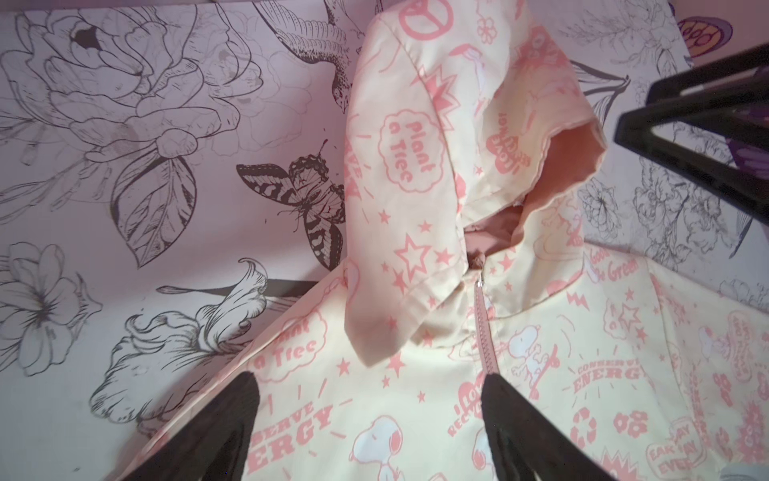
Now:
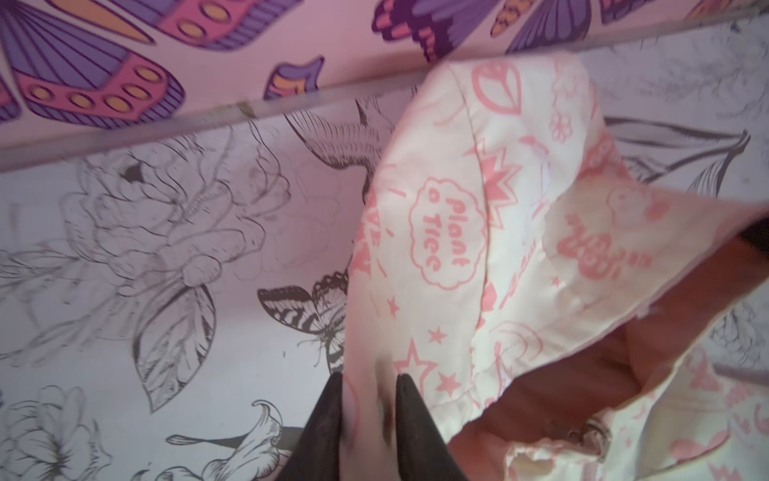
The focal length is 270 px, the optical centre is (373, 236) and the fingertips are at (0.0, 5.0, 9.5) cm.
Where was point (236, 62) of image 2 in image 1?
out of view
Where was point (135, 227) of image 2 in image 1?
[97, 94]
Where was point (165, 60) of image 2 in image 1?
out of view
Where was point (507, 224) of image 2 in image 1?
[456, 125]
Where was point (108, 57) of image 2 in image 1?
out of view
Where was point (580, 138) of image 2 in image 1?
[505, 36]
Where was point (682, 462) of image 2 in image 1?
[552, 295]
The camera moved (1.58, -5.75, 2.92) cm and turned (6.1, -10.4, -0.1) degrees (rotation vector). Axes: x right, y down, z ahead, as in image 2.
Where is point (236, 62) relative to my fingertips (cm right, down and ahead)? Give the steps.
In image 1: out of view, so can't triangulate
Depth by eye ≈ 19.3 cm
Right of the camera ≈ -9.8 cm
Down from the camera ≈ -11.7 cm
Offset = (right, down, depth) − fingertips = (-9.8, -11.7, 19.3) − (0.0, 5.0, 9.5) = (-9.8, -16.7, 9.8) cm
If I closed now, would that point be between the fingertips? no
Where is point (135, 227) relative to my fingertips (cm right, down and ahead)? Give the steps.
In image 1: (97, 94)
Lens distortion: small, but non-square pixels can throw off triangulation
Depth by eye ≈ 17.3 cm
Right of the camera = (x − centre x) × depth / focal length = (135 − 373) × 17.3 / 270 = -15.2 cm
Down from the camera = (y − centre y) × depth / focal length = (227 − 236) × 17.3 / 270 = -0.6 cm
Offset = (right, down, depth) − fingertips = (-15.2, -0.6, 17.3) − (0.0, 5.0, 9.5) = (-15.2, -5.6, 7.8) cm
If I closed now, would that point be between the fingertips? no
